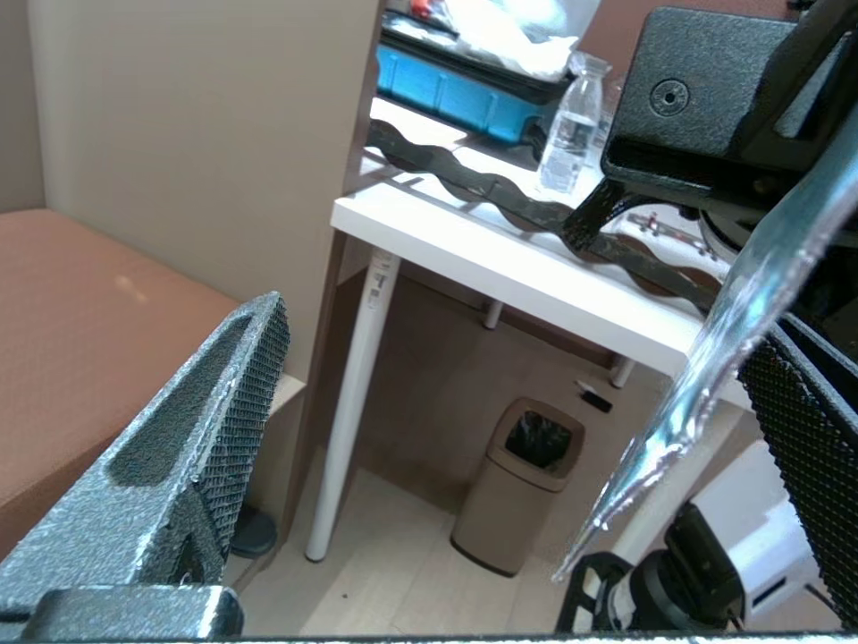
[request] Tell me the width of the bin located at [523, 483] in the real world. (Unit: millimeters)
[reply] That'd be about 148 millimeters.
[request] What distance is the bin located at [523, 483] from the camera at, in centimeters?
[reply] The depth is 104.9 centimeters.
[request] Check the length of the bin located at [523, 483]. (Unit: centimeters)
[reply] Around 35.0 centimeters long.
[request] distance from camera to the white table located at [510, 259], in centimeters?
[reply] Close to 67.6 centimeters.
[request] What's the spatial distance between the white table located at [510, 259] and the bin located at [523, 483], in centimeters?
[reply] About 51.9 centimeters.
